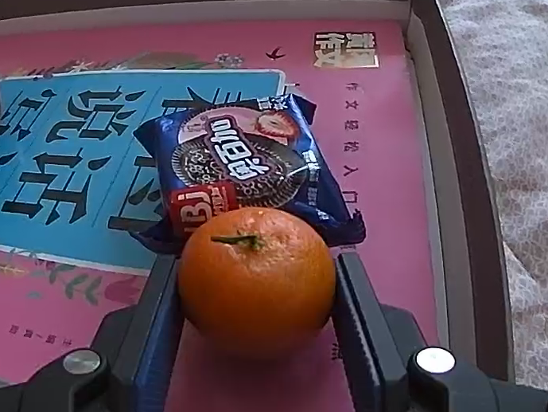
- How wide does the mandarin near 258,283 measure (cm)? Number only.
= 3.5
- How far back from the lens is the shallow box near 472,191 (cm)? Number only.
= 13.5
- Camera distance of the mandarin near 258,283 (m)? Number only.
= 0.098
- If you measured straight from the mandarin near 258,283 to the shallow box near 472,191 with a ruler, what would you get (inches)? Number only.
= 3.0
